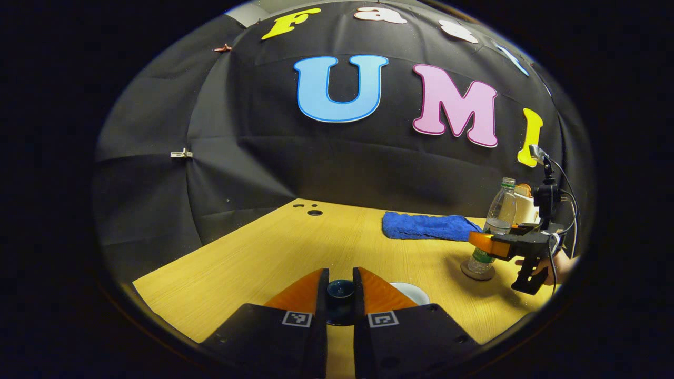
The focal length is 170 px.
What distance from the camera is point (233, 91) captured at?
53.0 centimetres

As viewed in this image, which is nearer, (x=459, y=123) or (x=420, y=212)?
(x=459, y=123)

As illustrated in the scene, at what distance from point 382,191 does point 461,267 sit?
0.43m

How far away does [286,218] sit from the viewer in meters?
0.57

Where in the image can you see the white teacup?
(413, 291)

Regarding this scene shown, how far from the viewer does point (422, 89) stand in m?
0.42

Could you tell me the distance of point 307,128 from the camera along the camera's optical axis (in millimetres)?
584

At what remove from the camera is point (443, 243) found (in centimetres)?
39.8

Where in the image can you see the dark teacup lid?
(340,288)

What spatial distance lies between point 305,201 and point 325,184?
0.514ft

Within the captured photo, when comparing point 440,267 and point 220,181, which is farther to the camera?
point 220,181

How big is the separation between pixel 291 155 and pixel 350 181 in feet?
0.86

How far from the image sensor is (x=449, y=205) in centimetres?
57.8

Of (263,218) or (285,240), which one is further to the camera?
(263,218)

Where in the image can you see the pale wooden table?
[253,263]

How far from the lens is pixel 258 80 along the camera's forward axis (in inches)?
20.23

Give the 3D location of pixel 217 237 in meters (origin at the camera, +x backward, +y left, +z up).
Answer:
(-0.635, 0.592, -0.241)

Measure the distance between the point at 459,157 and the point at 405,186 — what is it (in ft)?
0.80

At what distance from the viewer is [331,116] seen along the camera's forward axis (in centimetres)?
53.7

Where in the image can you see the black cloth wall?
[253,158]

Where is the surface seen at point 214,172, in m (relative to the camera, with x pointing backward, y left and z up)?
(-0.591, 0.558, 0.105)
